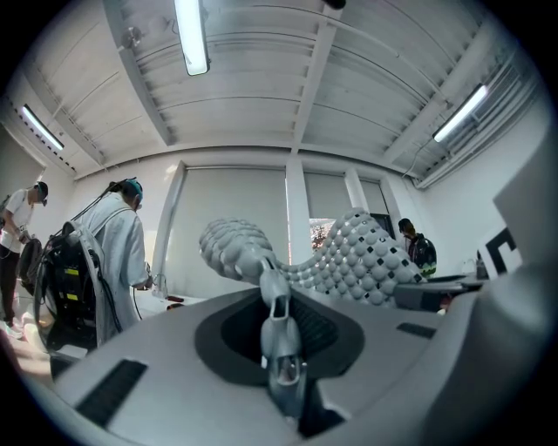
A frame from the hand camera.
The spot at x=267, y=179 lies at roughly 6 feet from the camera.
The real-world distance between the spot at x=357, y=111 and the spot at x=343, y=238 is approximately 7 feet.
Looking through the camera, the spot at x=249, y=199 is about 5 feet away.
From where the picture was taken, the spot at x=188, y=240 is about 4 feet away.
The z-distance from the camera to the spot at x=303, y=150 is 6 feet.
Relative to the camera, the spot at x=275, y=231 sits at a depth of 5 feet.
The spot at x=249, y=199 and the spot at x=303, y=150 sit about 4 feet from each other.
